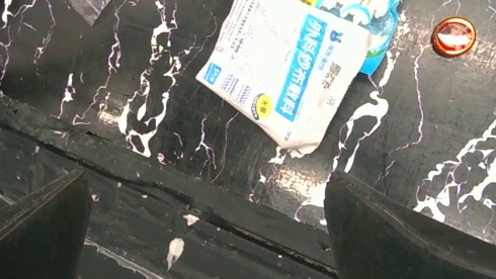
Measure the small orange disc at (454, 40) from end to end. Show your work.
Real size: about 2.6 cm
Edge pixels: (447, 18), (459, 55)
Apparent size = sqrt((459 - 447)^2 + (55 - 18)^2) = 39 px
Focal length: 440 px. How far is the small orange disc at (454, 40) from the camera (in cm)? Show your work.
Depth = focal length * real size / apparent size = 440 * 2.6 / 39 = 29.3 cm
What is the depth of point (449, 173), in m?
0.302
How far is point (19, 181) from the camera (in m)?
0.434
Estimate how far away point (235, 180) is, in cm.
35.5
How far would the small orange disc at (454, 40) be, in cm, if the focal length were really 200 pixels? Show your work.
Depth = focal length * real size / apparent size = 200 * 2.6 / 39 = 13.3 cm
